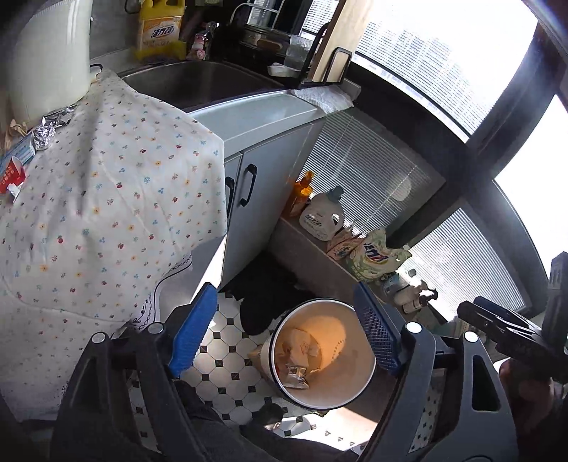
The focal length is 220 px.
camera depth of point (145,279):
26.2cm
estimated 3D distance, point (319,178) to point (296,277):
54.8cm
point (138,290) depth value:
25.6cm
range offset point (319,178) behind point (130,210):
68.0cm
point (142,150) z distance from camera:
21.0cm
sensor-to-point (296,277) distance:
115.1cm
